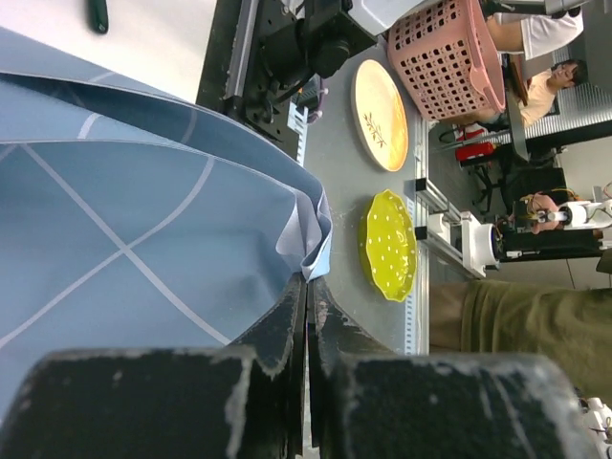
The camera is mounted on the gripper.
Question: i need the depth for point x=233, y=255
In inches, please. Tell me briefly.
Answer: Point x=233, y=255 sits about 7.9 inches away.

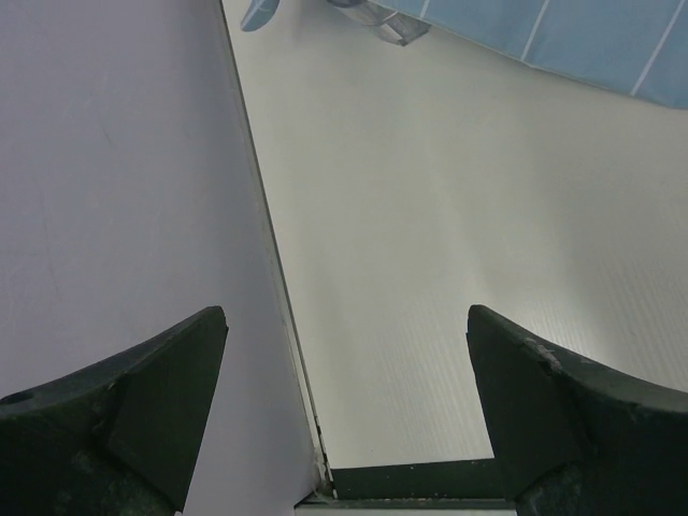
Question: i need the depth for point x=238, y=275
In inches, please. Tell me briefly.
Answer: Point x=238, y=275 sits about 19.0 inches away.

